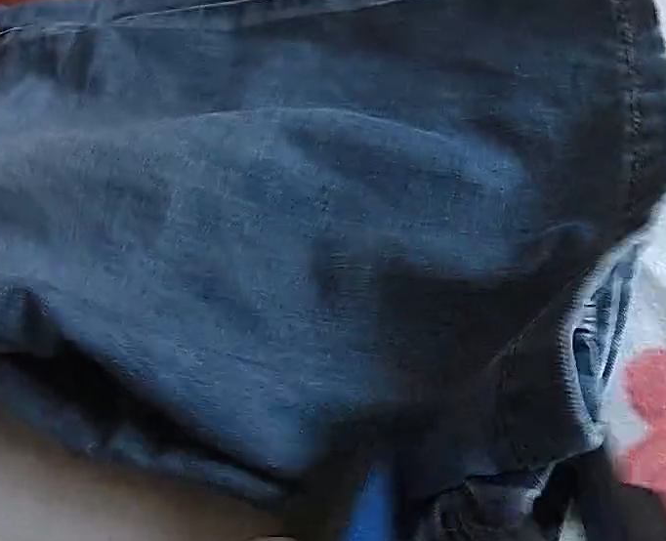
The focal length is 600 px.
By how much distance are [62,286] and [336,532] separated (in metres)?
0.11

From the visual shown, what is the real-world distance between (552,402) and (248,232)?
9.2 centimetres

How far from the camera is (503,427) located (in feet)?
0.31

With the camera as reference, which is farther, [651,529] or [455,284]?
[455,284]

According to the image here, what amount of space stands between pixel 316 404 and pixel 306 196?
0.06m

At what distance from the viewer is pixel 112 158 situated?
0.601 ft

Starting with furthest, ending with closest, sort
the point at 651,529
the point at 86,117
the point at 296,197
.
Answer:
1. the point at 86,117
2. the point at 296,197
3. the point at 651,529

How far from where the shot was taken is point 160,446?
0.427 ft

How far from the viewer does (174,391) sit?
0.13 meters

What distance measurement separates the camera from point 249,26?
237 mm

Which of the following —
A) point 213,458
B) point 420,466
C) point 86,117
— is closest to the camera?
point 420,466

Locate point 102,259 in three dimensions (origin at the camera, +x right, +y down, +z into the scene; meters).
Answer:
(-0.065, -0.003, 0.161)

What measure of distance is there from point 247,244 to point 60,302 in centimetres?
5.1

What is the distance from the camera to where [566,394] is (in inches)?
3.53

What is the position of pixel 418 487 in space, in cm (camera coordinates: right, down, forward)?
(1.4, 3.9, 10.4)

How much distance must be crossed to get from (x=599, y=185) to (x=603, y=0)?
0.302 ft

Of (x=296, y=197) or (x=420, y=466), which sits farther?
(x=296, y=197)

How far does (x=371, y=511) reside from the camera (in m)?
0.09

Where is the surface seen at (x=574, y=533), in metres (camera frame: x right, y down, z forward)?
(0.045, 0.052, 0.105)

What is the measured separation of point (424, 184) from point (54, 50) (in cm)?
22.5

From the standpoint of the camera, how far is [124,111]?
0.23 meters

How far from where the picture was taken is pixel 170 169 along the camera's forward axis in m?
0.17

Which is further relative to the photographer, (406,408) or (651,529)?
(406,408)
